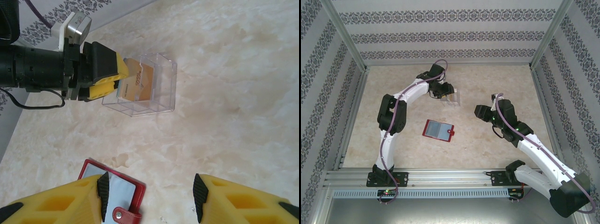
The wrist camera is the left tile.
**Question:** depth of the red card holder at <122, 198>
Measure in mm. No need to be exact.
**Answer:** 303 mm from the camera.

**Question:** Please report the distance between the lens and pixel <191, 148>. Measure in mm. No need to be exact.
**Answer:** Roughly 284 mm from the viewpoint.

**Question:** Is pixel <148, 128> further away from the camera than pixel <203, 177>?
**Answer:** yes

